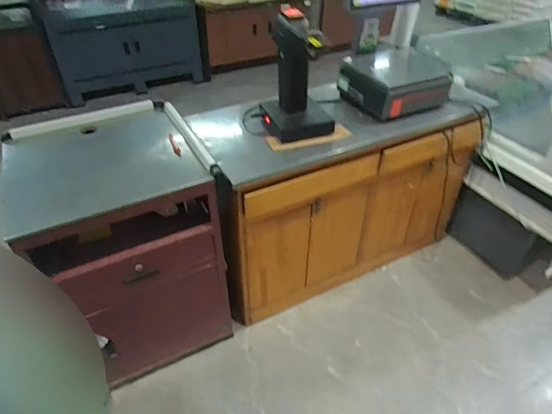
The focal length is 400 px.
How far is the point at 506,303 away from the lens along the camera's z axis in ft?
6.217

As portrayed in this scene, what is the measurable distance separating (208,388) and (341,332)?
595mm

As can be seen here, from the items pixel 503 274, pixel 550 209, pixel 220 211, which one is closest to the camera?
pixel 220 211

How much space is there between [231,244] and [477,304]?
1.243m

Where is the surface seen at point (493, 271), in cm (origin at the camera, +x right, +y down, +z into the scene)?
(109.1, 32.1, 200.2)

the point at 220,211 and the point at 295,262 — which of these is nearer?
the point at 220,211

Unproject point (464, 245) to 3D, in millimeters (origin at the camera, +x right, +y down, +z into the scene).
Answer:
(991, 205, 2098)

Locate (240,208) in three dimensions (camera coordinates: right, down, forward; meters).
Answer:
(-0.122, 0.007, 1.359)

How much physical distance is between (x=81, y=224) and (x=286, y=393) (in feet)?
3.225

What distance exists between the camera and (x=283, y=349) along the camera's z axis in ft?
5.489

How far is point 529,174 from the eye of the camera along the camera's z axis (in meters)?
1.690

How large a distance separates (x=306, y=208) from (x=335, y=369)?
65.8cm

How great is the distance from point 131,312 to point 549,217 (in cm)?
169.2

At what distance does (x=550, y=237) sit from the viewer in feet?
5.433

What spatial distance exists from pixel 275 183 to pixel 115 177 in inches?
25.18

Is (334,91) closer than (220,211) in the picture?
No

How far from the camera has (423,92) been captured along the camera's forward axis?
5.108ft

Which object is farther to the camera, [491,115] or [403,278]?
[403,278]

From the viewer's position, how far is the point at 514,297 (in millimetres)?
1911

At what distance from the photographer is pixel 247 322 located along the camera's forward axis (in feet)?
5.730

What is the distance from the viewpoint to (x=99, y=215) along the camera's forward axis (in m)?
1.223

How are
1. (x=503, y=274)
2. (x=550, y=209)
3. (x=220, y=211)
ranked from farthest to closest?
(x=503, y=274) > (x=550, y=209) > (x=220, y=211)

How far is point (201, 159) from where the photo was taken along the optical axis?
48.88 inches
